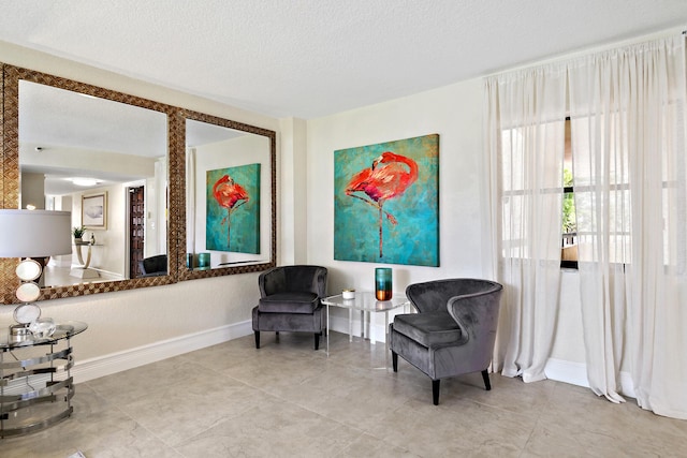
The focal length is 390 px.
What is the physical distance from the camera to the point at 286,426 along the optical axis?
96.4 inches

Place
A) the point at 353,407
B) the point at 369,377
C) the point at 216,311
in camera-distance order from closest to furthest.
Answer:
the point at 353,407
the point at 369,377
the point at 216,311

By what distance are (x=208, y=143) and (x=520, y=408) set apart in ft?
12.1

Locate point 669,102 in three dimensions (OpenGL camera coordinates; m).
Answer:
(2.24, 0.87, -2.67)

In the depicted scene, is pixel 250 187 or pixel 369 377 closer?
pixel 369 377

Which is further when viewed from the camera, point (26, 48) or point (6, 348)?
point (26, 48)

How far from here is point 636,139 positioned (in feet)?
9.02

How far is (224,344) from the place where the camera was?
4.12 m

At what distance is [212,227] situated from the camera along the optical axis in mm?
4141

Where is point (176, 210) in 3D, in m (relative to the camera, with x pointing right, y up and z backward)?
(-1.64, 0.18, -3.82)

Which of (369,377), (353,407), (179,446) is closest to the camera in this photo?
(179,446)

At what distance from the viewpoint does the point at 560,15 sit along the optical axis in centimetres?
250

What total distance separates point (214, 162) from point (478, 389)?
3334 mm

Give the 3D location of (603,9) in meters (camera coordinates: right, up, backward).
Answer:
(1.63, 1.38, -2.43)

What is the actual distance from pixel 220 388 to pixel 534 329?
2.54 metres

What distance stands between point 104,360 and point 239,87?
8.94 feet

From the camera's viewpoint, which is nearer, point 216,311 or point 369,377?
point 369,377

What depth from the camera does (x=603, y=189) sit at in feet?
9.42

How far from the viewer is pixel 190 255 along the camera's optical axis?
3.94m

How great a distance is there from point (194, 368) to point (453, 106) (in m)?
3.38

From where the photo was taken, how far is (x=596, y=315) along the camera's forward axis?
288 cm

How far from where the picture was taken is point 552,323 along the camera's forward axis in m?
3.08

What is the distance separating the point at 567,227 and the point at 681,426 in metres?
1.46
